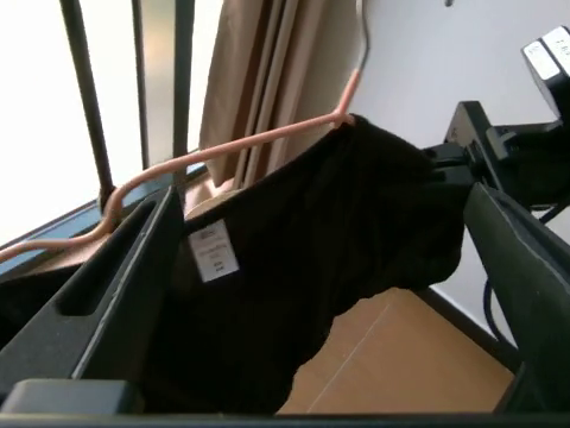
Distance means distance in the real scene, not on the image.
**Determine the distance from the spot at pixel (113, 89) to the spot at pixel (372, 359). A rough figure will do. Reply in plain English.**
The segment joining the spot at pixel (113, 89) and the spot at pixel (372, 359) has a length of 1.3 m.

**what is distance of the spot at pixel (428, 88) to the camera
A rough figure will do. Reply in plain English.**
The spot at pixel (428, 88) sits 1.1 m from the camera.

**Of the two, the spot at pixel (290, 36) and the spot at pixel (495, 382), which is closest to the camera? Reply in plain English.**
Comparing how far the spot at pixel (290, 36) and the spot at pixel (495, 382) are from the camera, the nearer is the spot at pixel (290, 36).

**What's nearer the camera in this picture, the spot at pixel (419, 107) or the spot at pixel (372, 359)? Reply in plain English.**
In the depth comparison of the spot at pixel (419, 107) and the spot at pixel (372, 359), the closer one is the spot at pixel (419, 107).

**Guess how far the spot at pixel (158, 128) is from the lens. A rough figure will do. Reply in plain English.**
The camera is separated from the spot at pixel (158, 128) by 1.4 m.

